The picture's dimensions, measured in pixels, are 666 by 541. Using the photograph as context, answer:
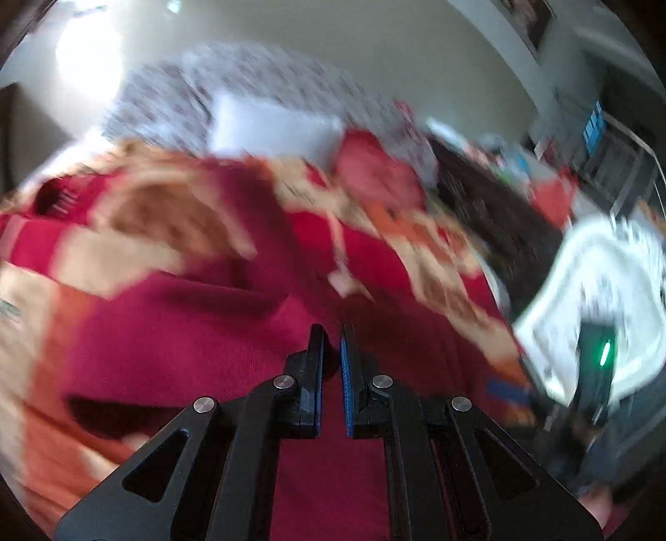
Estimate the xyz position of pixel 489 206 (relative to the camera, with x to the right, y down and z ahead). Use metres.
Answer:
(0.731, -0.299, 0.971)

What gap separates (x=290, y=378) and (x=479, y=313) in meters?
0.567

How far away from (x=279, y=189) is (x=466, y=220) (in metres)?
1.004

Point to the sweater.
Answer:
(187, 333)

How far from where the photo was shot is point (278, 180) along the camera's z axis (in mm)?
464

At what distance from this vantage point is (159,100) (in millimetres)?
515

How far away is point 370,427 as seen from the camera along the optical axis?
65 millimetres

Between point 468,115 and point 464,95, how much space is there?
14.3 centimetres

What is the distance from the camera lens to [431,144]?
48.21 inches

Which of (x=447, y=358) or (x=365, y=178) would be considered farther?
(x=365, y=178)

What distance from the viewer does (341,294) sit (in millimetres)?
285

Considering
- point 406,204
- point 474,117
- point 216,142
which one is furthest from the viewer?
point 474,117

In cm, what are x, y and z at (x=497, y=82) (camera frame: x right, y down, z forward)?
(120.6, -136.2, 114.4)

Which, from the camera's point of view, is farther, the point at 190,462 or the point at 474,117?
the point at 474,117

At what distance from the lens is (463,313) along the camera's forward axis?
487 millimetres

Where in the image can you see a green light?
[605, 353]

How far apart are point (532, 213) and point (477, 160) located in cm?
47.6

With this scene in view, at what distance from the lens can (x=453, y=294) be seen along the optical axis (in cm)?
51.6

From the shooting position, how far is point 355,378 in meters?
0.082
